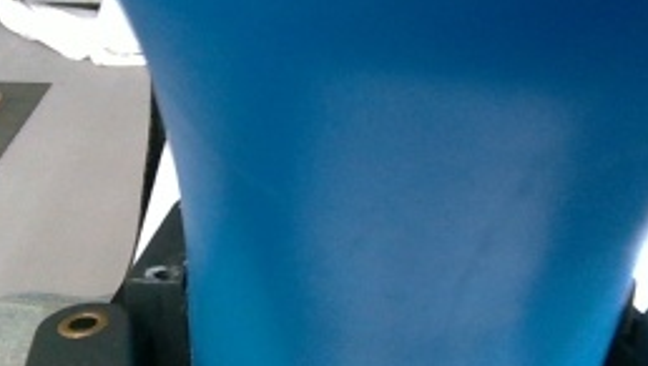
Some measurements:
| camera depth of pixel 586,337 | 66 millimetres |
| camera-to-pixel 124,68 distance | 1831 millimetres |
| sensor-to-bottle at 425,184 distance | 49 millimetres |
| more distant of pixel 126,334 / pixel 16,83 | pixel 16,83 |
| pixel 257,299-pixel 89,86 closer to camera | pixel 257,299 |
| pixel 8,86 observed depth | 1728 millimetres |
